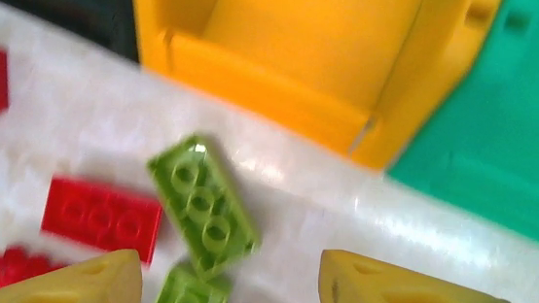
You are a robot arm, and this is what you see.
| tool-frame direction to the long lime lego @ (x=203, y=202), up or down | down |
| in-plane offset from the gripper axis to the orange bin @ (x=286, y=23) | 3.1 centimetres to the right, then 3.3 centimetres up |
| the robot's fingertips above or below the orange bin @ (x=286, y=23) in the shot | below |
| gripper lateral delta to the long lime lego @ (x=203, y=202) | 1.2 centimetres to the left |
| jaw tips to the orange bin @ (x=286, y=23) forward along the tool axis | 13.5 centimetres |
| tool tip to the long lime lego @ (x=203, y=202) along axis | 8.5 centimetres |
